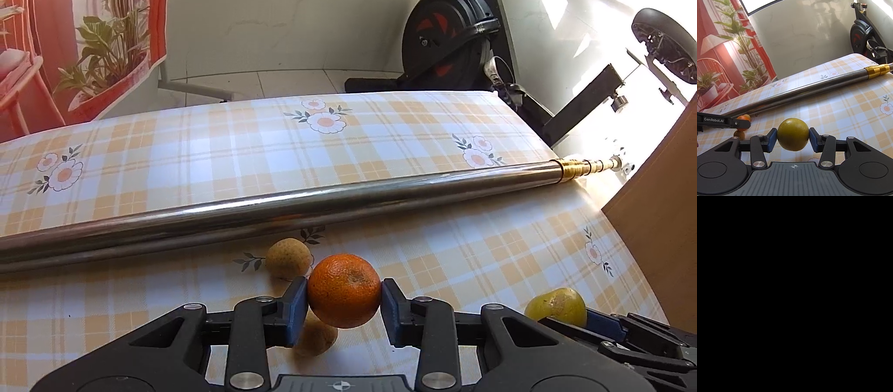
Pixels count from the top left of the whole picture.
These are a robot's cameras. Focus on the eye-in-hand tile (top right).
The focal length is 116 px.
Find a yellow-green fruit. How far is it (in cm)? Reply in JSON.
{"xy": [793, 136], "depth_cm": 12.0}
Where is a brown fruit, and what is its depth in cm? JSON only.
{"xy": [739, 134], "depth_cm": 24.1}
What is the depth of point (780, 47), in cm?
118.2
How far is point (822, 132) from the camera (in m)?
0.190
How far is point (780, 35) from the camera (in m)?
1.097
